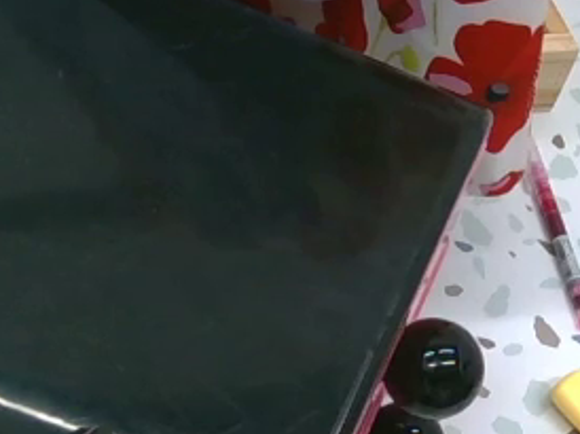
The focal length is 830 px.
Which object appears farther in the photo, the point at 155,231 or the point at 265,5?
the point at 265,5

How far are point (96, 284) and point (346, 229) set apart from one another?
68 mm

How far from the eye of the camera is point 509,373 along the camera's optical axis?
416 mm

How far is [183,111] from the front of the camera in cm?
25.3

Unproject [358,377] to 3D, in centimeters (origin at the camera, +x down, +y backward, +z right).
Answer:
(4.0, -20.3, 1.7)

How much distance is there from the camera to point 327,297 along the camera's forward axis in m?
0.22

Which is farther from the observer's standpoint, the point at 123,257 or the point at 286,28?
the point at 286,28

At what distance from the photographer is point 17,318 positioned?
0.672 ft

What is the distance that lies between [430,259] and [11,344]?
0.11m

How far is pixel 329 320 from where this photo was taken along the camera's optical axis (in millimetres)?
212

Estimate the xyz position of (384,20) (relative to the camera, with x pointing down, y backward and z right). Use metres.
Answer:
(-0.081, -0.352, 0.040)

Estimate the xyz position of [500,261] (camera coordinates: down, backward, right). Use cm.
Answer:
(2.5, -46.0, 12.0)

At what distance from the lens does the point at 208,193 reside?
0.23 meters

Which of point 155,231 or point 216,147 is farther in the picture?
point 216,147

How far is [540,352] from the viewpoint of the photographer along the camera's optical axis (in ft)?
1.39

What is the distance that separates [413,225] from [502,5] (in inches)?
4.20

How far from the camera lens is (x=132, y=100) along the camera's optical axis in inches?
9.96

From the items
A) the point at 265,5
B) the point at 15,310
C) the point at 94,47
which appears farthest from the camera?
the point at 265,5

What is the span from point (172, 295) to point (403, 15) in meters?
0.18

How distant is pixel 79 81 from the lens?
0.838ft

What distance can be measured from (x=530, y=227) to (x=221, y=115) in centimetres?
27.8

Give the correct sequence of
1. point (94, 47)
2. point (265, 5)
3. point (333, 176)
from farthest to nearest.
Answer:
1. point (265, 5)
2. point (94, 47)
3. point (333, 176)

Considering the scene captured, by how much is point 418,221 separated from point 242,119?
61 mm
